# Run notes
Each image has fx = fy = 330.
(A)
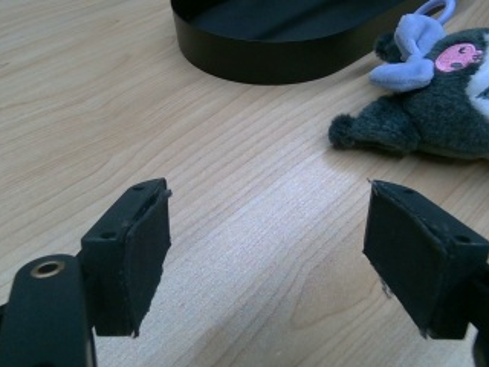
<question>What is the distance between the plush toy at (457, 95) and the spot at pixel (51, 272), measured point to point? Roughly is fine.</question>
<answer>About 17cm</answer>
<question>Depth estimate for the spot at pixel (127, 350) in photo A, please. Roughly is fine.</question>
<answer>About 12cm</answer>
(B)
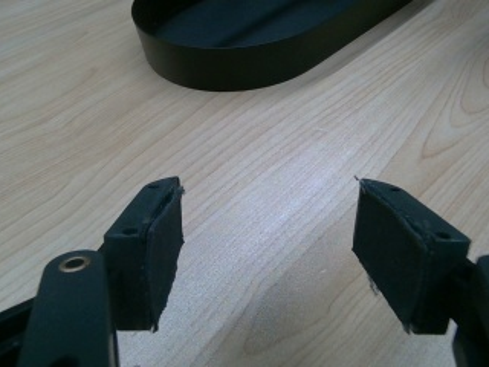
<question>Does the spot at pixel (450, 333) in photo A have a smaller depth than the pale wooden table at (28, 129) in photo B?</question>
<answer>Yes</answer>
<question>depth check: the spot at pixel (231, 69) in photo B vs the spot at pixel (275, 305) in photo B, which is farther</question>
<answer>The spot at pixel (231, 69) in photo B</answer>
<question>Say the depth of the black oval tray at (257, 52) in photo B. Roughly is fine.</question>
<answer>About 20cm</answer>
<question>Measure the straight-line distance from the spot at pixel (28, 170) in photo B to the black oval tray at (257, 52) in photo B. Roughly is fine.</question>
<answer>About 15cm</answer>
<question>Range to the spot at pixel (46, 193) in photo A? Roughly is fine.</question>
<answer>About 17cm</answer>
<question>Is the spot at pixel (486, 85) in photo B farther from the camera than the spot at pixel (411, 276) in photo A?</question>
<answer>Yes</answer>
